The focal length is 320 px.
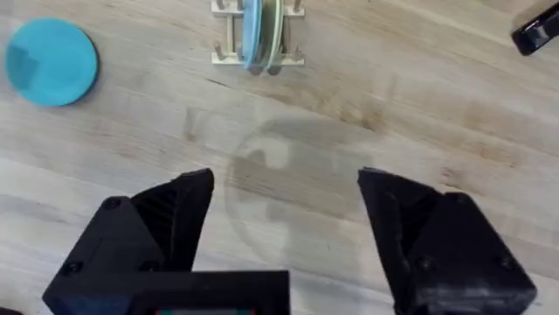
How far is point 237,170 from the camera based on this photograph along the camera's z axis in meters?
0.45

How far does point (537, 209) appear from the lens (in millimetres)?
489

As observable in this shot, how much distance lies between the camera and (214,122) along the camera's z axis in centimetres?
44.7

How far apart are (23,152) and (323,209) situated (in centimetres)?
41.7

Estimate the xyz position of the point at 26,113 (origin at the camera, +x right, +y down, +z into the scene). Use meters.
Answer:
(-0.344, -0.053, 0.427)

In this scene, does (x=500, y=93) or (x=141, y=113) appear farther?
(x=500, y=93)

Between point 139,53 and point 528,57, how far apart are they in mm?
570

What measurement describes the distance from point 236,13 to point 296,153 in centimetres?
20.8

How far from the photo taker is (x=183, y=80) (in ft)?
1.45

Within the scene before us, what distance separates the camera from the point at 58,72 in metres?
0.42

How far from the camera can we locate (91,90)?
1.420ft

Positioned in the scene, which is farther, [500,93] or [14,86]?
[500,93]

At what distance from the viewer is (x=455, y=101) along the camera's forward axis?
47.4 cm

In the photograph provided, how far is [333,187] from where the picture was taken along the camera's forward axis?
46.3cm

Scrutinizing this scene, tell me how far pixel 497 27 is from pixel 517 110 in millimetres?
128

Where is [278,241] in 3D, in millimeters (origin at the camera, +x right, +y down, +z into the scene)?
(-8, 126, 458)

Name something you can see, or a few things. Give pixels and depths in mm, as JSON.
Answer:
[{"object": "dish rack", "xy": [258, 54], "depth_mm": 381}, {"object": "pale blue plate", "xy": [254, 31], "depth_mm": 340}]
